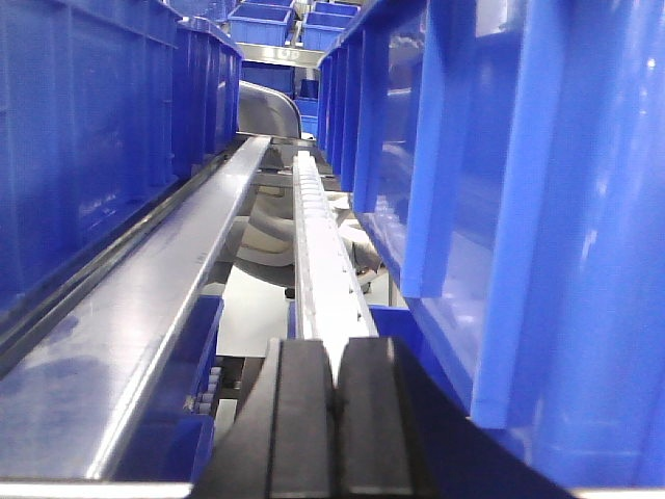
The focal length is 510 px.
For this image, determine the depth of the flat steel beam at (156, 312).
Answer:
The flat steel beam at (156, 312) sits about 24.3 cm away.
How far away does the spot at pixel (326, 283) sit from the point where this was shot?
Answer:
33.6 cm.
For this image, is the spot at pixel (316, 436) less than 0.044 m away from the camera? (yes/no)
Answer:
no
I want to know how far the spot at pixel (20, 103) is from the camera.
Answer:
That's 23.1 cm.
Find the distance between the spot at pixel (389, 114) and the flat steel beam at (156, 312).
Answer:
Somewhere around 21.4 cm.
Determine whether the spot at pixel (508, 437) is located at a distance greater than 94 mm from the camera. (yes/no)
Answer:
yes
